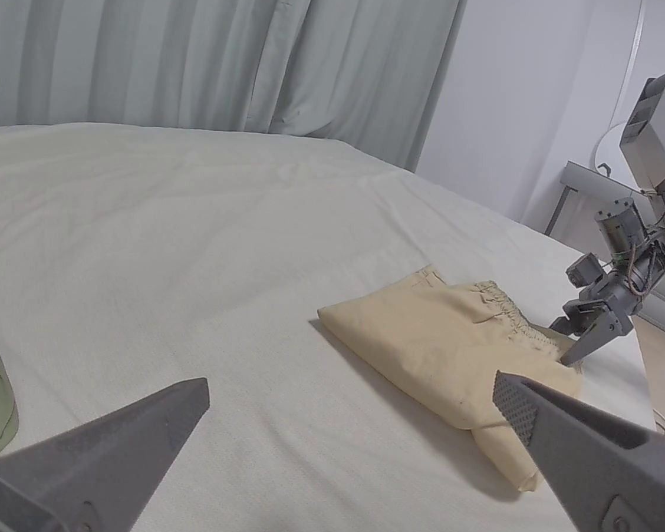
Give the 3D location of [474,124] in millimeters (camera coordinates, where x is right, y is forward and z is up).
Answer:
(996, 1860, 976)

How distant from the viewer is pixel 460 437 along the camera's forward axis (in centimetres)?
23.7

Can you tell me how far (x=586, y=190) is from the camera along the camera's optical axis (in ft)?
5.642

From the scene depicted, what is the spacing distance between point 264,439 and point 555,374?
26.4 cm

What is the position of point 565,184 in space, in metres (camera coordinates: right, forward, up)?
(1.735, 1.860, 0.566)

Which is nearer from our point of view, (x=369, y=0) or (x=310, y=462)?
(x=310, y=462)

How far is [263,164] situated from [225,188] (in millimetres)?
259

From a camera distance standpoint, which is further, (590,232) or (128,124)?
(590,232)

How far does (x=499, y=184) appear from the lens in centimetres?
192.1

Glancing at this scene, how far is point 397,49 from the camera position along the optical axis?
147.4cm

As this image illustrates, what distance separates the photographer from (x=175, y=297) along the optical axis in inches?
11.46

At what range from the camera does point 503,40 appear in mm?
1545

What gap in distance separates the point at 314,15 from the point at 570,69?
6.030ft

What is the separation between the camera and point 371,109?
1643 mm

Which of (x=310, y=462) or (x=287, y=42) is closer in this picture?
(x=310, y=462)

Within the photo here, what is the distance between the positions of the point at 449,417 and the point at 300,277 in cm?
23.2

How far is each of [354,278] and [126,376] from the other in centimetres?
28.7

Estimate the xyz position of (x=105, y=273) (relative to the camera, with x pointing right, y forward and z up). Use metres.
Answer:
(-0.241, 0.284, -0.014)

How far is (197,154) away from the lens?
2.404ft

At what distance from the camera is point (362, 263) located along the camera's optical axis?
454mm

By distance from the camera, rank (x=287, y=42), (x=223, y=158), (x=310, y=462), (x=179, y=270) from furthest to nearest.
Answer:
(x=287, y=42), (x=223, y=158), (x=179, y=270), (x=310, y=462)

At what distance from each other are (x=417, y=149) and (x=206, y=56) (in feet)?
5.246

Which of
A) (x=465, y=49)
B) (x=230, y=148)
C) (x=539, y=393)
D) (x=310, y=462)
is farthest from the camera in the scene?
(x=465, y=49)
